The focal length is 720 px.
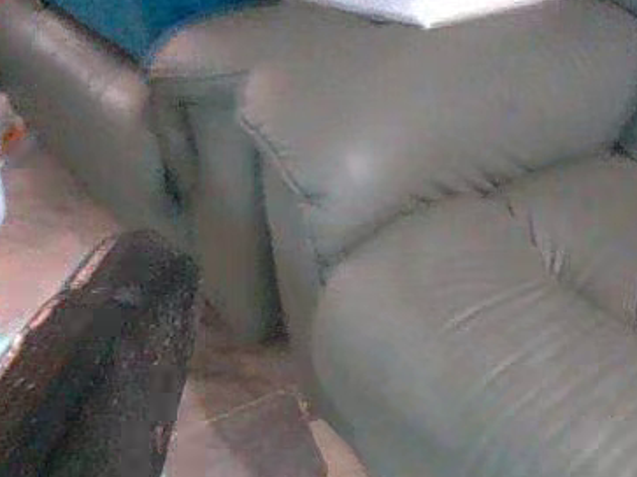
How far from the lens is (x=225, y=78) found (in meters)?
0.793

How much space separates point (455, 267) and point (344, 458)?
16.91 inches

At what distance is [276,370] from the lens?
3.613ft

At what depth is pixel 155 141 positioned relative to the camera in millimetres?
972

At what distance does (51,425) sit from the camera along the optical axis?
0.064 m

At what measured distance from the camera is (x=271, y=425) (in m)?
1.017

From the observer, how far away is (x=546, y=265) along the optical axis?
0.680m

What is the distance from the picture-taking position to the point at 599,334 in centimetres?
58.3

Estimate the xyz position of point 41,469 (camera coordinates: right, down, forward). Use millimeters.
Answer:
(-22, 19, 61)

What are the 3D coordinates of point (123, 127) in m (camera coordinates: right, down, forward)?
(-0.265, -0.154, 1.006)

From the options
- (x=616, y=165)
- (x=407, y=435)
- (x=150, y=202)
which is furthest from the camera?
(x=150, y=202)

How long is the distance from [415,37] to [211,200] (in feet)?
1.145

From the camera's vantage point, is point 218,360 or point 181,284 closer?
point 181,284

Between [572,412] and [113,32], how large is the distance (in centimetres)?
85.7

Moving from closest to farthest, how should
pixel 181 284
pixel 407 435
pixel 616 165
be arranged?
pixel 181 284 < pixel 407 435 < pixel 616 165

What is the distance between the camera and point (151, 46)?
0.977m

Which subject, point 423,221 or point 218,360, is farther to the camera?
point 218,360

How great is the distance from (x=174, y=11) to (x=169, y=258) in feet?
2.984

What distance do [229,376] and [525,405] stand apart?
644 mm

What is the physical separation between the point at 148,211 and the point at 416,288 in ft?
1.897

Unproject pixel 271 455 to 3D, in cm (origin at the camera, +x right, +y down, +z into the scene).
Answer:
(-6.2, 29.1, 97.7)

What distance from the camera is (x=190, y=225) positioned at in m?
1.059

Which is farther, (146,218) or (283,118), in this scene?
(146,218)
